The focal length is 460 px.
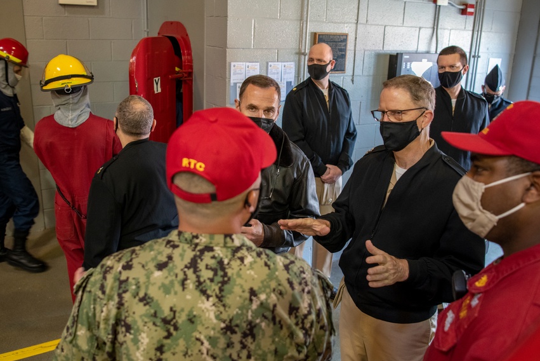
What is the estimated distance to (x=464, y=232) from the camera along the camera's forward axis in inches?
75.6

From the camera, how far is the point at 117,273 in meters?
1.14

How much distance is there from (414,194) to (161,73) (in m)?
2.80

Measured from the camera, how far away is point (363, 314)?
2173mm

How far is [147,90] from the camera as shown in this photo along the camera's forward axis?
3912 mm

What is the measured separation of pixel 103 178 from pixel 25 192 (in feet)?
7.94

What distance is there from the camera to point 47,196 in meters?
5.10

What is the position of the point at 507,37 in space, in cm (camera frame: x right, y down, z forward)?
(276, -165, 545)

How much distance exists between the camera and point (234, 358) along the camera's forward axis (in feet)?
3.75

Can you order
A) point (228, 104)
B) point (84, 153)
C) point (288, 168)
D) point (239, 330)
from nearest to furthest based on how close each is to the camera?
point (239, 330), point (288, 168), point (84, 153), point (228, 104)

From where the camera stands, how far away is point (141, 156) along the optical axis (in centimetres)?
242

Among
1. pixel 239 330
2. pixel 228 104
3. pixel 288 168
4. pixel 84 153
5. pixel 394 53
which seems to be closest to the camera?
pixel 239 330

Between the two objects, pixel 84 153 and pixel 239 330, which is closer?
pixel 239 330

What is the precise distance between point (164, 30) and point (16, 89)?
151cm

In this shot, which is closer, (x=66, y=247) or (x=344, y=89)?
(x=66, y=247)

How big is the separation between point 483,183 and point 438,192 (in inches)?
25.6

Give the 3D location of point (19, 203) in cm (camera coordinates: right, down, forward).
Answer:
(-234, 21, 427)

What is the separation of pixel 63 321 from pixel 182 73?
7.77 ft

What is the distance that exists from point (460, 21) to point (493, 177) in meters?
4.26

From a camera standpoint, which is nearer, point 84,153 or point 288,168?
point 288,168

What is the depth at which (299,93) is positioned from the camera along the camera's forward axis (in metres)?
3.91

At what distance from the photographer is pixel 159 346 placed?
111 cm

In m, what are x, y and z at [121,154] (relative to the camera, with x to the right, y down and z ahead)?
(-0.78, -0.13, 2.42)
